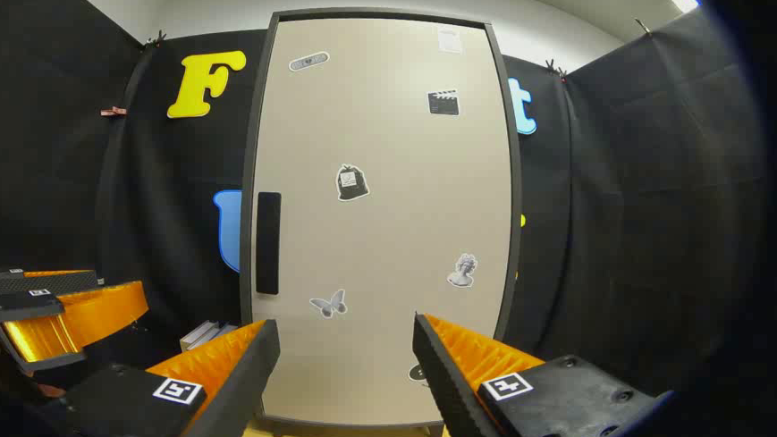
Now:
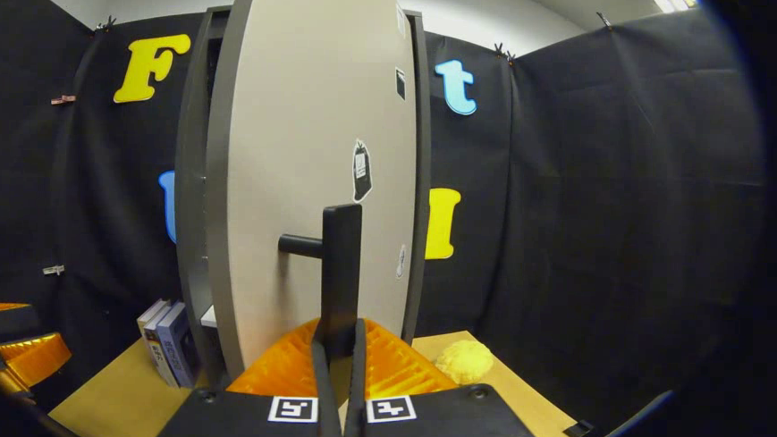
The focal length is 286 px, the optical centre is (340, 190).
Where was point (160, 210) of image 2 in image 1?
[214, 230]
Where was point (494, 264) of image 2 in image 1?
[556, 289]
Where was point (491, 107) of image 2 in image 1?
[549, 126]
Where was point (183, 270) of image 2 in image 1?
[244, 294]
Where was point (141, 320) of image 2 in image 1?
[184, 341]
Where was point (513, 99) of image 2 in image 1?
[570, 116]
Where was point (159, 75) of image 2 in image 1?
[215, 91]
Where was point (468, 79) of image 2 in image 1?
[526, 97]
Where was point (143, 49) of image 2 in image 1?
[197, 65]
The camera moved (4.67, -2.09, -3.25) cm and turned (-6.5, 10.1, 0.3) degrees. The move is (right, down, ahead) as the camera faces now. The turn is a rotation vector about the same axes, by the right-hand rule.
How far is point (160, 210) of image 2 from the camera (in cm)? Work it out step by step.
Match in image 1: (214, 230)
Lens distortion: too large to triangulate
Estimated depth ≈ 81.6 cm
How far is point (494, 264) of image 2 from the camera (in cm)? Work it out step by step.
Match in image 1: (556, 289)
Lens distortion: too large to triangulate
Estimated depth ≈ 112.1 cm
